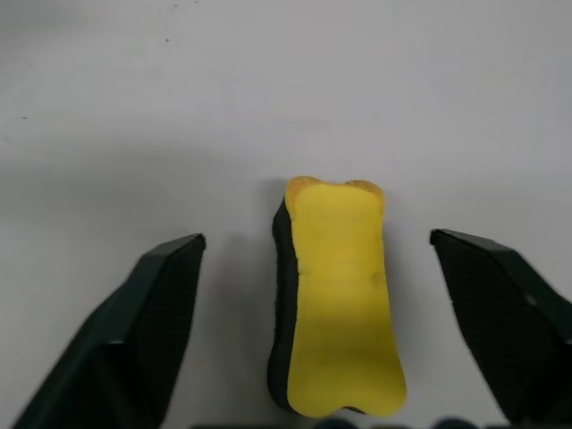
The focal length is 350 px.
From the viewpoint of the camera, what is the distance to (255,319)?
0.399 ft

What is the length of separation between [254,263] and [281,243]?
0.045ft

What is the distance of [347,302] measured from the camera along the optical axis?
10.8cm

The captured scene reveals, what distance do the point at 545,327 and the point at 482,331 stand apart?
0.019m

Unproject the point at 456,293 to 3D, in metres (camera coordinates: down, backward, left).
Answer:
(0.021, -0.091, -0.046)

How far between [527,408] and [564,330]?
19 mm

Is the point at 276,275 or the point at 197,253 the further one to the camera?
the point at 276,275

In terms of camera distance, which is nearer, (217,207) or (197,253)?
(197,253)

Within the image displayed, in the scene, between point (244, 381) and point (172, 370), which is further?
point (244, 381)

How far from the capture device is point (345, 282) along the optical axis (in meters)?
0.111

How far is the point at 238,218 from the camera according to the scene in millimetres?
135

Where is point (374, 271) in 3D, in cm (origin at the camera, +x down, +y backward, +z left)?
(1.9, -11.5, -3.1)

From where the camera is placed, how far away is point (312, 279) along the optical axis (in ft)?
0.365

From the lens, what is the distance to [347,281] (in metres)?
0.112

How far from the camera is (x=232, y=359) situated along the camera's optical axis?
0.112 m

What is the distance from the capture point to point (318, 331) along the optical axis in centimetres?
10.4

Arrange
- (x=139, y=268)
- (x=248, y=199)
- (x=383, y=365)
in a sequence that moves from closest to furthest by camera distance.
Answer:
(x=139, y=268) < (x=383, y=365) < (x=248, y=199)

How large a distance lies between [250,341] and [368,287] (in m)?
0.043

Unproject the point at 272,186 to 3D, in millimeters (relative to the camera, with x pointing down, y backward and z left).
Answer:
(-11, -145, 4)

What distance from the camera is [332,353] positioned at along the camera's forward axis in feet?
0.332

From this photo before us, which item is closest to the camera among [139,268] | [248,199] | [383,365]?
[139,268]

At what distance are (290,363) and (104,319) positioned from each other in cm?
5.6
